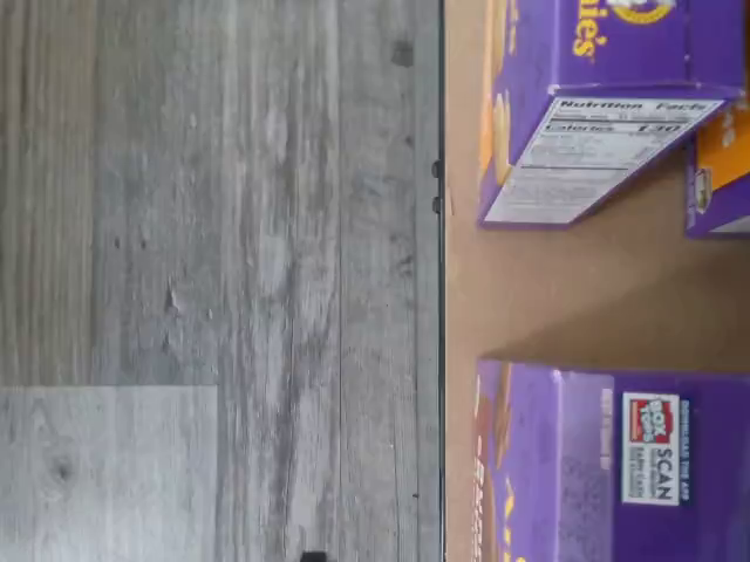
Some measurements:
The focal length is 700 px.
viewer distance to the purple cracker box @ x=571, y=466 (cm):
16.3
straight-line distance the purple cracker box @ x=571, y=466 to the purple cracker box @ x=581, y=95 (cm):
8.9
